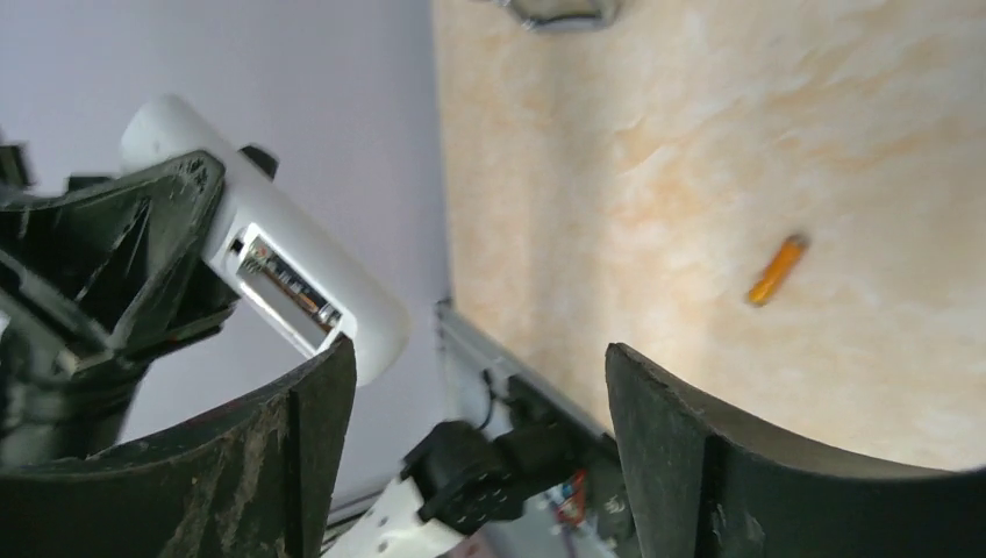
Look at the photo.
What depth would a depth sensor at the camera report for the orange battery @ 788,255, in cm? 25.3
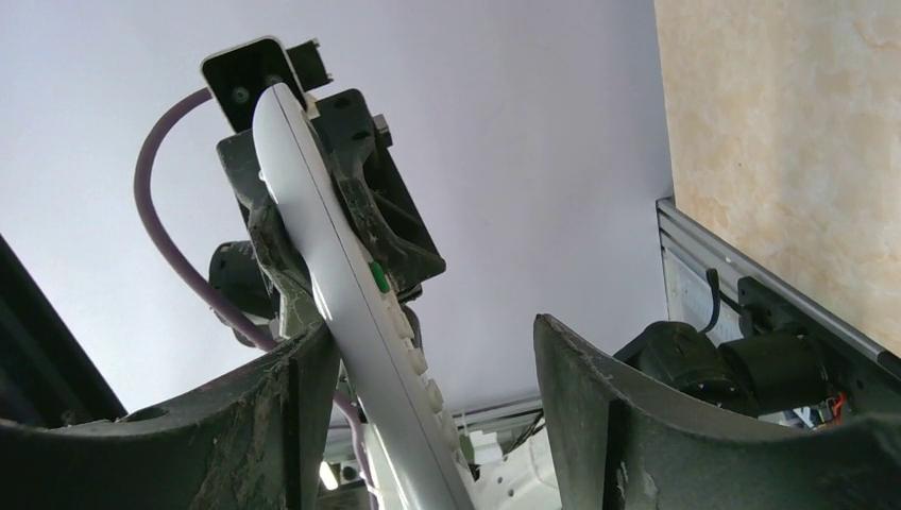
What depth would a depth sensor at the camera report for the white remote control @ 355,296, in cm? 12.3
